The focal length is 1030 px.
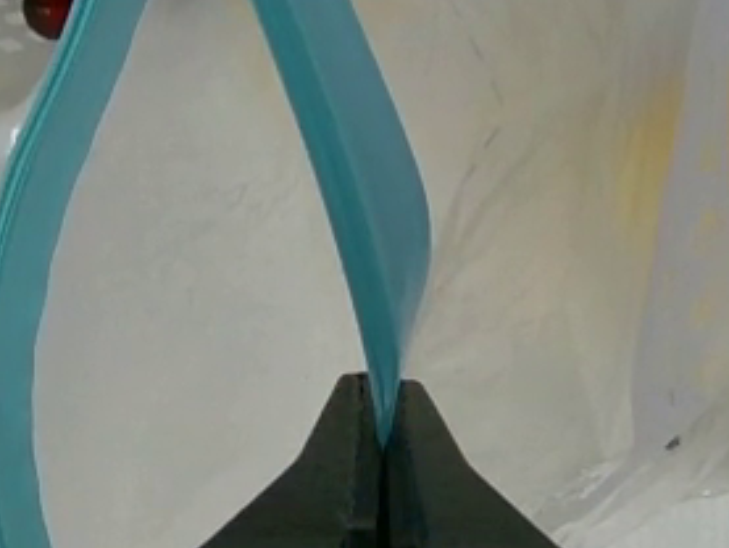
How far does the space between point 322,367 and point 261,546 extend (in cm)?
30.6

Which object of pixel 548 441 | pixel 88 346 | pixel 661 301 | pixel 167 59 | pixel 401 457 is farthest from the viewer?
pixel 88 346

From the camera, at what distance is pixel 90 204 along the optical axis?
0.414 m

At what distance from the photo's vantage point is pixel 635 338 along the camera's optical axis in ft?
1.117

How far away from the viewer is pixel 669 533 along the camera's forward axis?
0.357 metres

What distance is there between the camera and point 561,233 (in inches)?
13.64

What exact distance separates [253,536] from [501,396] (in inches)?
10.95

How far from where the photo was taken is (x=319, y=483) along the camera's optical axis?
102 mm

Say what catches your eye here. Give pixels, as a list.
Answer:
- light-blue zipper (309, 19)

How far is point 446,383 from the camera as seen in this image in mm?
365

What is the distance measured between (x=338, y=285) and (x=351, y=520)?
0.290m

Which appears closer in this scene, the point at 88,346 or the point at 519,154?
the point at 519,154

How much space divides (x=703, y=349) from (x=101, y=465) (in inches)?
10.06

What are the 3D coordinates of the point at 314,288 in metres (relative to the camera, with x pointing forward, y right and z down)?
(0.386, -0.018, 0.005)

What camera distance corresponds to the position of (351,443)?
0.377 feet

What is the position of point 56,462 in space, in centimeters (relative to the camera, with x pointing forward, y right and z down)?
(44.9, -13.3, 8.1)

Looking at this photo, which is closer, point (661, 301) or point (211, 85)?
point (661, 301)

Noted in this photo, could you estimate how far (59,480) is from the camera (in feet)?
1.479
